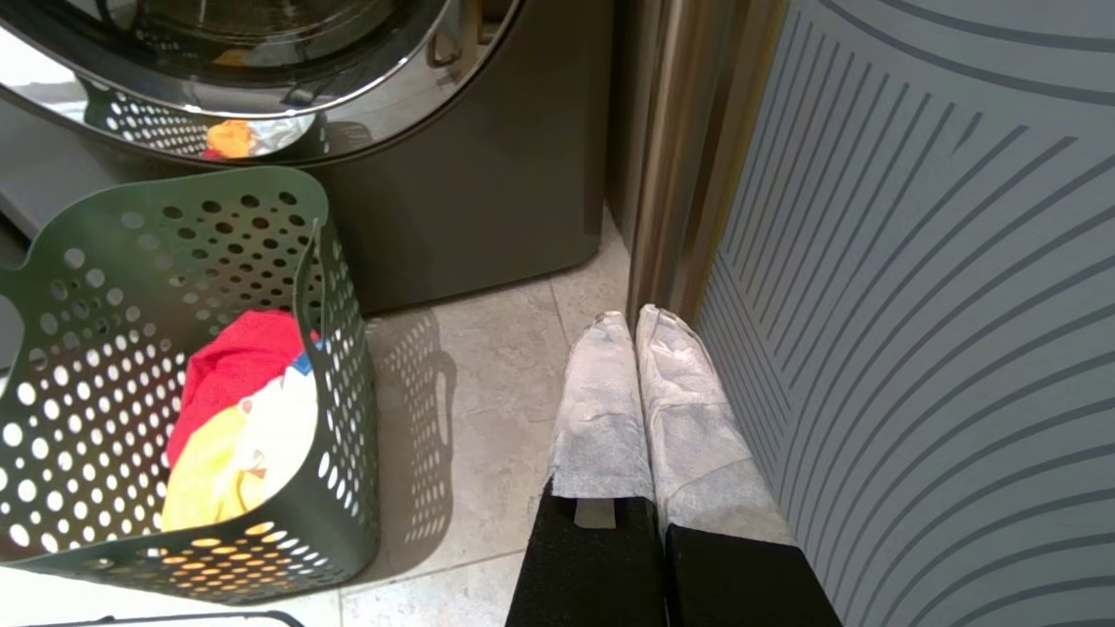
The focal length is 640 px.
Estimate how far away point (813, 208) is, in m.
0.298
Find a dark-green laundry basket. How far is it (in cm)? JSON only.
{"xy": [98, 323], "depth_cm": 64.5}
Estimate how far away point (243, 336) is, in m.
0.763
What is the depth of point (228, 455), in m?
0.685
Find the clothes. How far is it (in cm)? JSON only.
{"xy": [236, 410], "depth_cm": 71.6}
